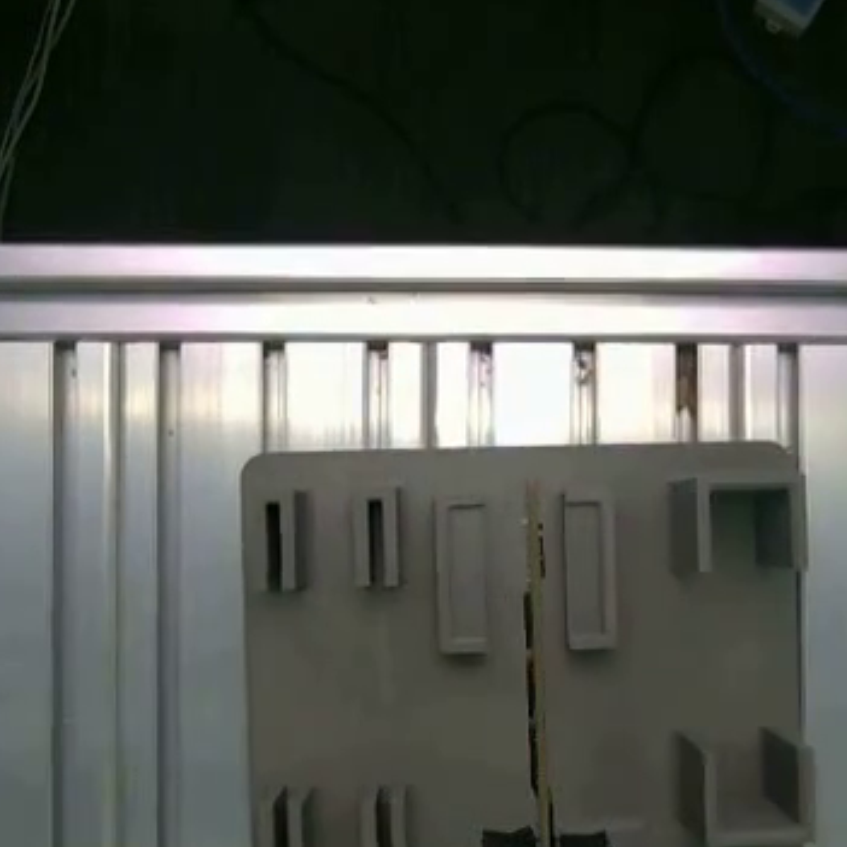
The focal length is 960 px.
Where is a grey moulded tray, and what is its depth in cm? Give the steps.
Location: (382, 561)
Endpoints: (250, 704), (800, 687)
Apparent span = sqrt((800 - 250)**2 + (704 - 687)**2) = 550 px
Actual span ~ 20.7 cm
Depth = focal length * actual span / apparent span = 960 * 20.7 / 550 = 36.1 cm
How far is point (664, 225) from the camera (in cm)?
121.1
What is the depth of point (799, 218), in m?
1.216
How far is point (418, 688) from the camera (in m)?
0.356
